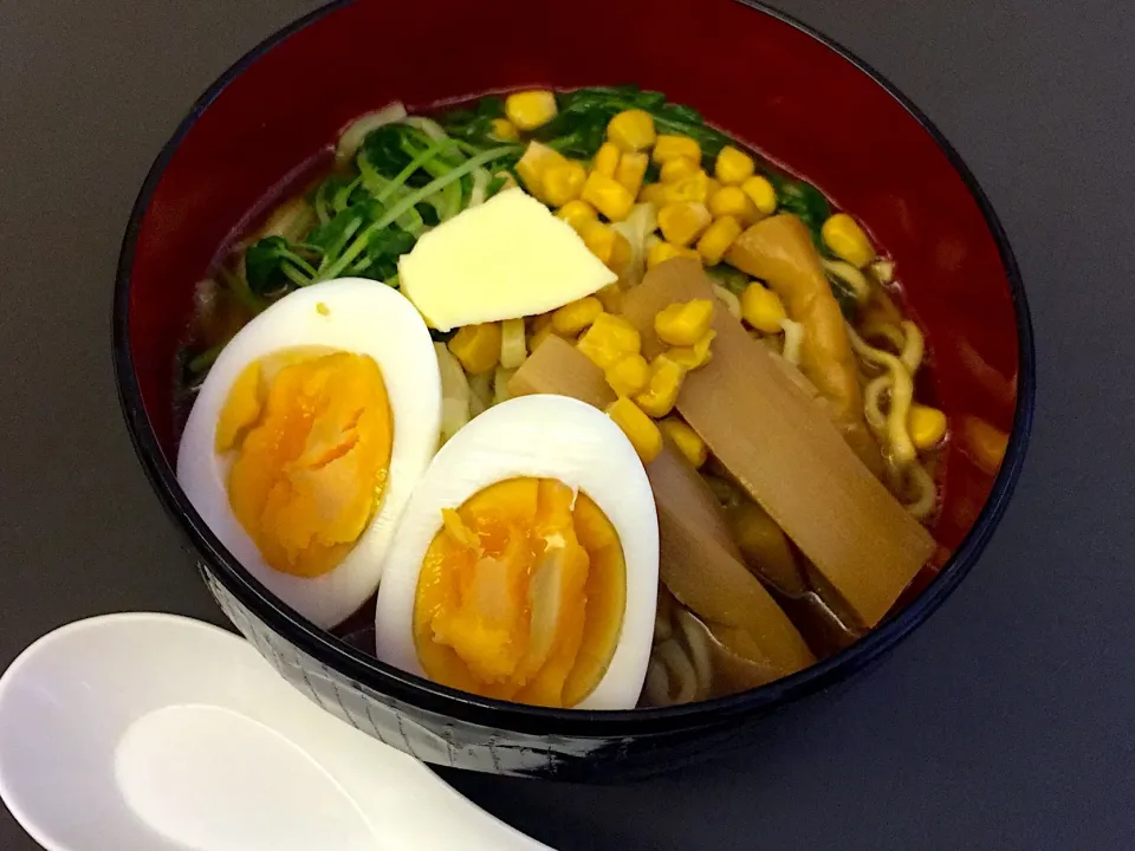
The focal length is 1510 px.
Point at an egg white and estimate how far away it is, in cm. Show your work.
Location: (409, 410)
Endpoints: (281, 599), (362, 280)
Apparent span = √((362 - 281)² + (599 - 280)²) = 329 px
True span ≈ 5.5 cm
Distance = focal length · true span / apparent span = 1510 · 5.5 / 329 = 25.2 cm
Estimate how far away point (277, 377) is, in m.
0.251
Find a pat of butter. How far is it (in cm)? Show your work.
Location: (498, 264)
Endpoints: (399, 278), (590, 252)
Apparent span = √((590 - 399)² + (278 - 252)²) = 193 px
True span ≈ 3.4 cm
Distance = focal length · true span / apparent span = 1510 · 3.4 / 193 = 26.6 cm
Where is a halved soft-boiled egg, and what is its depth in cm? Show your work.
Location: (315, 441)
Endpoints: (279, 595), (355, 278)
Apparent span = √((355 - 279)² + (595 - 278)²) = 326 px
True span ≈ 5.3 cm
Distance = focal length · true span / apparent span = 1510 · 5.3 / 326 = 24.5 cm
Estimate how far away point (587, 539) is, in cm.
23.7
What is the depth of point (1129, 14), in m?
0.340
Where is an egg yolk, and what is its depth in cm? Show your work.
Location: (306, 456)
Endpoints: (294, 575), (316, 357)
Apparent span = √((316 - 294)² + (575 - 357)²) = 219 px
True span ≈ 3.5 cm
Distance = focal length · true span / apparent span = 1510 · 3.5 / 219 = 24.1 cm
